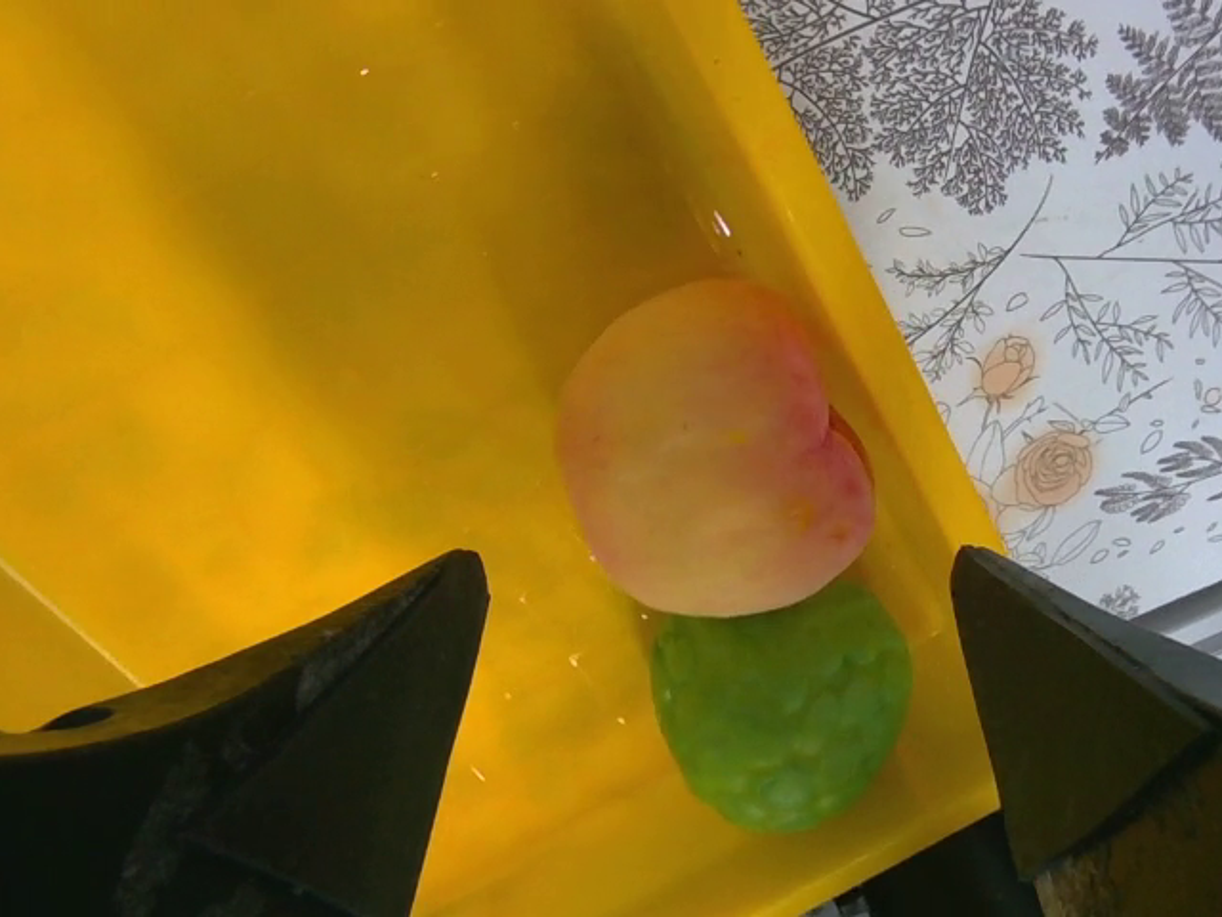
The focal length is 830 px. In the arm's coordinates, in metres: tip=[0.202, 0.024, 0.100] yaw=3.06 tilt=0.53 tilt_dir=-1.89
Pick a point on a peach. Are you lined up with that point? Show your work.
Peach: pixel (716, 476)
Where the gripper would land: (702, 517)
Offset right in the image ≈ 0.003 m
Offset up in the image ≈ 0.008 m
Image right, in the arm's axes = (cos(yaw), sin(yaw)) = (cos(3.06), sin(3.06)) = (-0.997, 0.082)
Image up, in the arm's axes = (-sin(yaw), cos(yaw)) = (-0.082, -0.997)
Move = offset right × image right + offset up × image up = 0.003 × (-0.997, 0.082) + 0.008 × (-0.082, -0.997) = (-0.004, -0.008) m
Goal = tip + move = (0.202, 0.024) + (-0.004, -0.008) = (0.198, 0.016) m
Distance to move = √((-0.004)² + (-0.008)²) = 0.009 m
Lined up (within 0.02 m)? 0.009 < 0.02, so yes
